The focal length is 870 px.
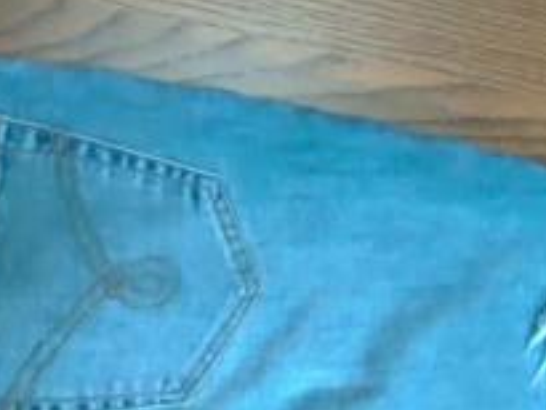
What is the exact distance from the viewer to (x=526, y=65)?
0.489 metres

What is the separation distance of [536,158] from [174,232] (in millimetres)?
213

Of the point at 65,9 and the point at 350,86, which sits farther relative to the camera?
the point at 350,86

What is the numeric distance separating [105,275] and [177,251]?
3.7 centimetres

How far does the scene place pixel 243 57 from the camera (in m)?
0.440

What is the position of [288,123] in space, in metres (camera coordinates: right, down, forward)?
(0.008, -0.043, 0.447)

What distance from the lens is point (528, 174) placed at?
491 millimetres

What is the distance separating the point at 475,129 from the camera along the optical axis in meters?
0.482

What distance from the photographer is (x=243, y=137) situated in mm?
440

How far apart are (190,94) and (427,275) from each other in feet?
0.534

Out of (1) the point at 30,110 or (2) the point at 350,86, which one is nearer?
(1) the point at 30,110

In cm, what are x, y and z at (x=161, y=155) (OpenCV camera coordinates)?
(-5.5, -2.5, 42.8)

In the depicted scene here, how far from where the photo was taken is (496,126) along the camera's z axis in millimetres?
486

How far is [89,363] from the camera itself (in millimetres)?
426

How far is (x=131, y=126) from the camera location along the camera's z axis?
0.423 meters

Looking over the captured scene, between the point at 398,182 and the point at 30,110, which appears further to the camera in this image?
the point at 398,182

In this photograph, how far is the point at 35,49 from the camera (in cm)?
40.9

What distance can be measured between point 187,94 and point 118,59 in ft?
0.125

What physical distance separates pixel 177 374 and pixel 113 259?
66 millimetres

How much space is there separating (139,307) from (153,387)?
40mm

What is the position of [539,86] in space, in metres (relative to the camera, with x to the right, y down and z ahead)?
(0.152, -0.068, 0.493)
